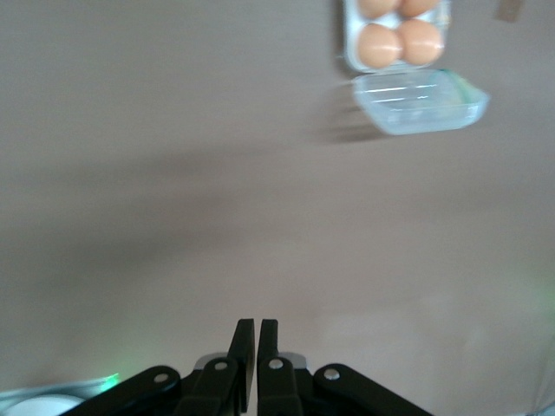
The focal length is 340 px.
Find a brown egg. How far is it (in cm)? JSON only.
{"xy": [419, 35], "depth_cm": 34.3}
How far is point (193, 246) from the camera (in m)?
0.454
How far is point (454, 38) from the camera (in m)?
0.388
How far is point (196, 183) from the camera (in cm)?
42.1
